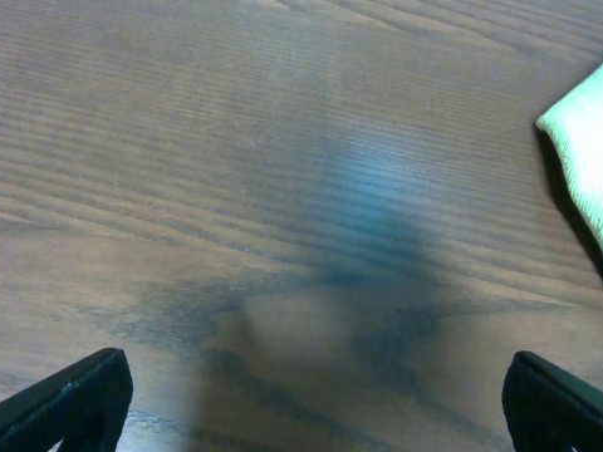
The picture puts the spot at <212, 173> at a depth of 21.5 centimetres.
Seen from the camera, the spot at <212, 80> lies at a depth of 24.2 centimetres.
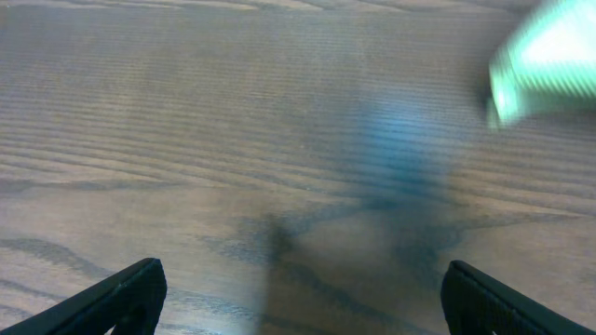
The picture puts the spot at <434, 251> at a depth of 17.8 centimetres.
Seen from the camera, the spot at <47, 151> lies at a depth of 23.2 centimetres.
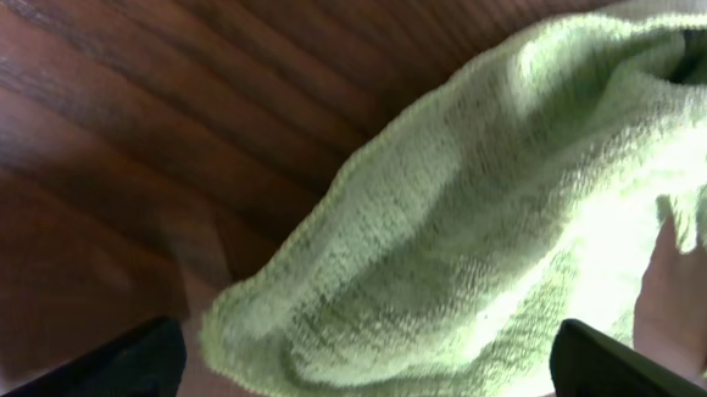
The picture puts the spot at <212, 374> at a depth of 11.6 centimetres.
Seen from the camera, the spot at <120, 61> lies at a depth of 8.5 centimetres.
